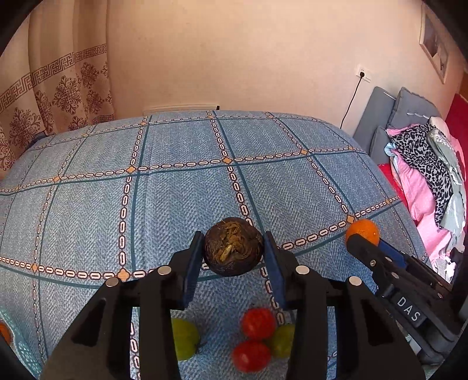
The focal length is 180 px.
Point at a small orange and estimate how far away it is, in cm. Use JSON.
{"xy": [364, 227], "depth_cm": 13.1}
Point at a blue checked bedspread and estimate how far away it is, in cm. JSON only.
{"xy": [98, 202], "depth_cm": 16.1}
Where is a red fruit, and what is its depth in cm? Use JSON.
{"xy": [257, 324], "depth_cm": 10.0}
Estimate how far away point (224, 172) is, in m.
0.217
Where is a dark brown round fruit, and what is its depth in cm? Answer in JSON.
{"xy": [233, 243], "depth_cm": 9.9}
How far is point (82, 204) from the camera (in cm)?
15.3
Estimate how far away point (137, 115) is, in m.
0.814
